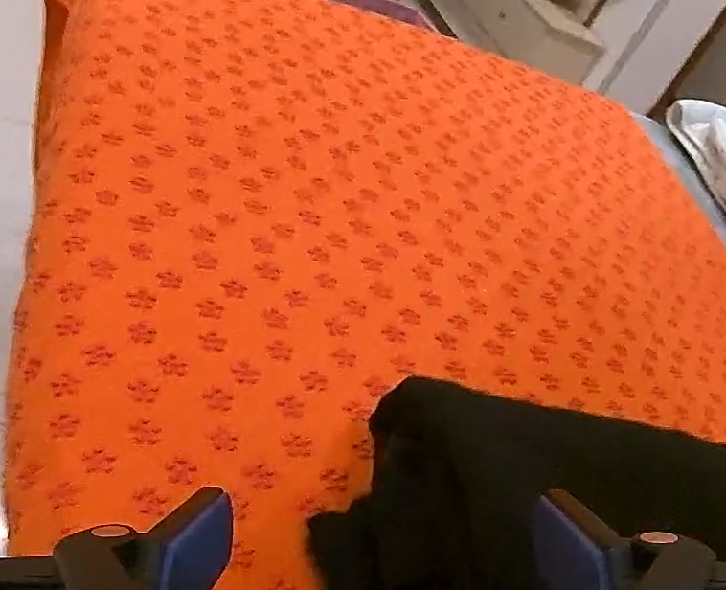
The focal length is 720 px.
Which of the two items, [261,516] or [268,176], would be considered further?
[268,176]

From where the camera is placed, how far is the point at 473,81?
59.9 cm

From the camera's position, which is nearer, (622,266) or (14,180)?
(622,266)

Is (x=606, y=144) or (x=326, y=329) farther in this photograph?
(x=606, y=144)

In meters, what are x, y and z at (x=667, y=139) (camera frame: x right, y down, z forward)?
(0.350, -0.183, 0.769)

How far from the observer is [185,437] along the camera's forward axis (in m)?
0.25

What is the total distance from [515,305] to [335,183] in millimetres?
120

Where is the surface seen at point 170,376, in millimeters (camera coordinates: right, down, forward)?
(-73, 31, 265)

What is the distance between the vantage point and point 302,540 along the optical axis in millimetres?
241

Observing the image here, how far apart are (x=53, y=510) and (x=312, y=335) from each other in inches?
5.47

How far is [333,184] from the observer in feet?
1.31

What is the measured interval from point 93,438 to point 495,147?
0.39m

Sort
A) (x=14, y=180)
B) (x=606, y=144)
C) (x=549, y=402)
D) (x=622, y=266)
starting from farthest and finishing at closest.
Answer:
(x=14, y=180), (x=606, y=144), (x=622, y=266), (x=549, y=402)

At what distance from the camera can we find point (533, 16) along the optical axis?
9.607ft

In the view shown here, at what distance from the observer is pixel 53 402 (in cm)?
23.7

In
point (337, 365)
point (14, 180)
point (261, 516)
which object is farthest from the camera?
point (14, 180)

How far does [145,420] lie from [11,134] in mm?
1466

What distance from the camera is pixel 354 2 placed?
102.3cm

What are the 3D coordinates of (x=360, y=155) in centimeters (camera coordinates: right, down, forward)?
(-0.2, -8.4, 43.1)

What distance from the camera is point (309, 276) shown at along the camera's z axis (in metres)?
0.34

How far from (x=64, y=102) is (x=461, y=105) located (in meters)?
0.30

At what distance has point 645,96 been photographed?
3.15 metres

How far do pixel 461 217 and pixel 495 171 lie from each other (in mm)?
80
